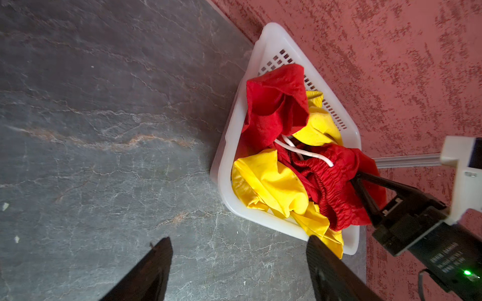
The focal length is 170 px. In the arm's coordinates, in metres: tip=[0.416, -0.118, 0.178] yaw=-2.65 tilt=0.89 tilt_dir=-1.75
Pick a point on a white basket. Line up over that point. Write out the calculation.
White basket: pixel (277, 50)
Going straight down, the gripper lands at: (160, 211)
Gap right in the image ≈ 0.142 m
Gap up in the image ≈ 0.237 m
Image right, in the arm's axes = (cos(yaw), sin(yaw)) = (cos(-2.65), sin(-2.65)) = (-0.882, -0.472)
Image up, in the arm's axes = (-sin(yaw), cos(yaw)) = (0.472, -0.882)
Move = gap right × image right + gap up × image up = 0.142 × (-0.882, -0.472) + 0.237 × (0.472, -0.882) = (-0.013, -0.276) m
Target = tip + move = (0.416, -0.118) + (-0.013, -0.276) = (0.403, -0.394) m
Distance to move = √((-0.013)² + (-0.276)²) = 0.276 m
Lined up before moving (within 0.02 m)? 0.276 ≥ 0.02, so no
